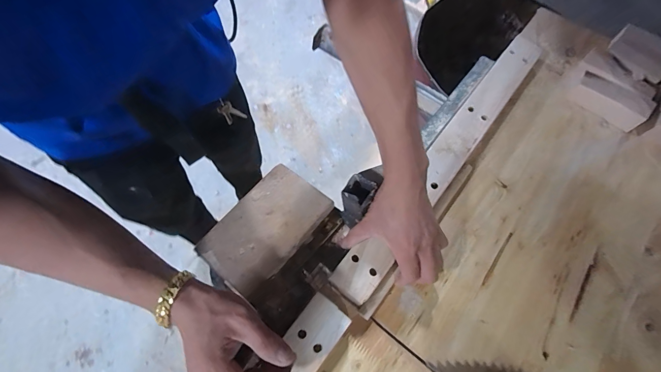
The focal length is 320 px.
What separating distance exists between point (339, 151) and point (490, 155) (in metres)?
0.867

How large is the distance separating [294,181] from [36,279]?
116.2 centimetres

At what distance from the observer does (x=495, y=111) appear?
48.1 cm

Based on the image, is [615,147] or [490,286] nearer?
[490,286]

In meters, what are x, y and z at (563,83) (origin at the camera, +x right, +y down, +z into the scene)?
(0.392, -0.173, 0.543)

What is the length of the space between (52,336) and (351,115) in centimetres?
130.0

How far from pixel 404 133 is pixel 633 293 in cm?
37.2

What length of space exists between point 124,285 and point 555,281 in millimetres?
491

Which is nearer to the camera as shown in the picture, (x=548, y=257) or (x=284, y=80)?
(x=548, y=257)

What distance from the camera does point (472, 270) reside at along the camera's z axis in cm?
41.1

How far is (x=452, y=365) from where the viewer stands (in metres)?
0.373

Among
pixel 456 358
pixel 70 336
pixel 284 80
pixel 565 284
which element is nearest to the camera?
pixel 456 358

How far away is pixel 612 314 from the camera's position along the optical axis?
0.401m

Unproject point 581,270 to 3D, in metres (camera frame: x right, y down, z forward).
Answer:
(0.327, 0.109, 0.420)

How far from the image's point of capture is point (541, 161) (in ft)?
1.564

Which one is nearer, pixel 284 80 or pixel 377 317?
pixel 377 317

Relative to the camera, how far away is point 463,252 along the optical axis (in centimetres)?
42.1

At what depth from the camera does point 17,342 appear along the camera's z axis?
3.278 feet

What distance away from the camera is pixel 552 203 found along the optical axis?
1.488 ft

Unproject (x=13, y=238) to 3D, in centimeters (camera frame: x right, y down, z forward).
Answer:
(-25.4, 4.2, 25.8)

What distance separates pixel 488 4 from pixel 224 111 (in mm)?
1168

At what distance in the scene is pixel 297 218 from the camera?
40.5cm

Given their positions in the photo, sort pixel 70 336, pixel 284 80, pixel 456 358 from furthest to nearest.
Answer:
pixel 284 80 → pixel 70 336 → pixel 456 358
